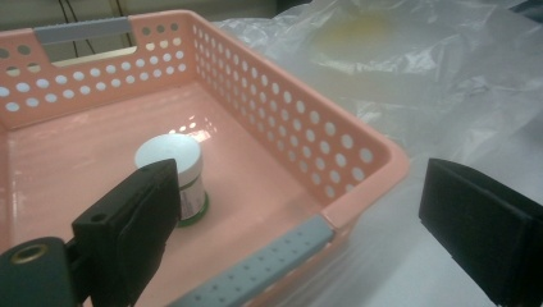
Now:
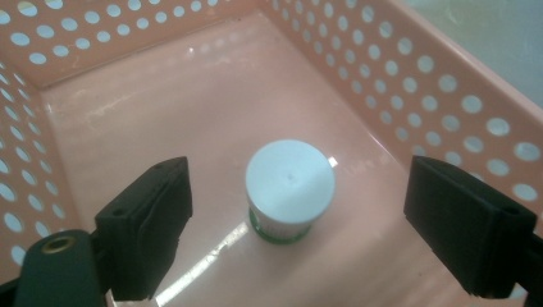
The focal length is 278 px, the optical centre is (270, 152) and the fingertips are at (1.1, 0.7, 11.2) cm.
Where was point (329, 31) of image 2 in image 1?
[246, 95]
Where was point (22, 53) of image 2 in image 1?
[1, 102]
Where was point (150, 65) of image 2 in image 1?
[102, 115]
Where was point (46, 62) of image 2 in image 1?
[18, 110]
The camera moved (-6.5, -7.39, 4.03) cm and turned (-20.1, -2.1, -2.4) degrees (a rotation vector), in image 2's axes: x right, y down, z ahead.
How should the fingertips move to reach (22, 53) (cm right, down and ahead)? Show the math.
Match in image 1: (1, 102)
Lens distortion: small
Without the rotation = (1, 102) rotated by (20.1, 2.1, 2.4) degrees = (-12, -19)
Disparity in y = -19 − 53 = -72 px
Pixels from centre = -19 − 152 = -171 px
Depth = (focal length × move down − pixels from centre × move ahead) ÷ disparity = (278 × (-7.39) − (-171) × 4.03) ÷ (-72) = (-2054.42 − (-689.13)) ÷ (-72) = -1365.29 ÷ (-72) = 19.0 cm
Right of the camera ≈ -17.1 cm
Down from the camera ≈ -6.9 cm
Offset = (right, down, depth) − fingertips = (-17.1, -6.9, 19.0) − (1.1, 0.7, 11.2) = (-18.2, -7.6, 7.8) cm
Between the fingers? no
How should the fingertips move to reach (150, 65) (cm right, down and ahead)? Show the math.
Match in image 1: (102, 115)
Lens distortion: small
Without the rotation = (102, 115) rotated by (20.1, 2.1, 2.4) degrees = (100, 0)
Disparity in y = 0 − 65 = -65 px
Pixels from centre = 0 − 152 = -152 px
Depth = (focal length × move down − pixels from centre × move ahead) ÷ disparity = (278 × (-7.39) − (-152) × 4.03) ÷ (-65) = (-2054.42 − (-612.56)) ÷ (-65) = -1441.86 ÷ (-65) = 22.2 cm
Right of the camera = (x − centre x) × depth ÷ focal length = (150 − 270) × 22.2 ÷ 278 = -9.6 cm
Down from the camera = (y − centre y) × depth ÷ focal length = (65 − 152) × 22.2 ÷ 278 = -6.9 cm
Offset = (right, down, depth) − fingertips = (-9.6, -6.9, 22.2) − (1.1, 0.7, 11.2) = (-10.7, -7.6, 11.0) cm
Between the fingers? no
